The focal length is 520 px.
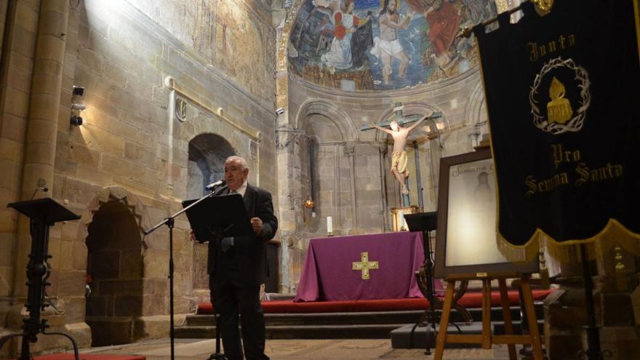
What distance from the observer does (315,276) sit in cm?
782

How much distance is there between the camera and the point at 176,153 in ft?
28.7

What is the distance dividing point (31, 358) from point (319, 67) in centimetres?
1163

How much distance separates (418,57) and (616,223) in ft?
39.9

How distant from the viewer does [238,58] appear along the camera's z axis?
11.4 m

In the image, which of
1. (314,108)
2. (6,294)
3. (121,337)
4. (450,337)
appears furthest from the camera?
(314,108)

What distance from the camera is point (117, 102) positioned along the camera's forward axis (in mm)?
7574

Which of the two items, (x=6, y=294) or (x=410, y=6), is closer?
(x=6, y=294)

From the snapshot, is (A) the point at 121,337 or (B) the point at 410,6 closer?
(A) the point at 121,337

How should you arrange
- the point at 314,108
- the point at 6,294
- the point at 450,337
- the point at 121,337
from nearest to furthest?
the point at 450,337 < the point at 6,294 < the point at 121,337 < the point at 314,108

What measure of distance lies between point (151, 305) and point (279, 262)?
4.58 metres

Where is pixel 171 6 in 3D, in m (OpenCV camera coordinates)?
(-2.62, -3.07, 9.21)

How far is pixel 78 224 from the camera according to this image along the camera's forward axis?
21.4 ft

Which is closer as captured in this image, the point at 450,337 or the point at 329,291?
the point at 450,337

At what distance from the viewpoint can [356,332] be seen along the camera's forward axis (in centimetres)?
653

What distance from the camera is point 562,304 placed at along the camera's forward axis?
3775 millimetres

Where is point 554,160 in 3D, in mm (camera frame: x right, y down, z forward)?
(1388, -116, 3088)

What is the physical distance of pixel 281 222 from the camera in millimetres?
12508

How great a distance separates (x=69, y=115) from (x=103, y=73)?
1.13 m

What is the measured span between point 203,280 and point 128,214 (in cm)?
221

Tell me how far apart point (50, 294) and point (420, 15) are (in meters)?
11.6

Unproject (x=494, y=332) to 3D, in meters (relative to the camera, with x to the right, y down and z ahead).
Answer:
(1.90, 1.66, 5.68)

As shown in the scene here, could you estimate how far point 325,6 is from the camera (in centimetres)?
1403
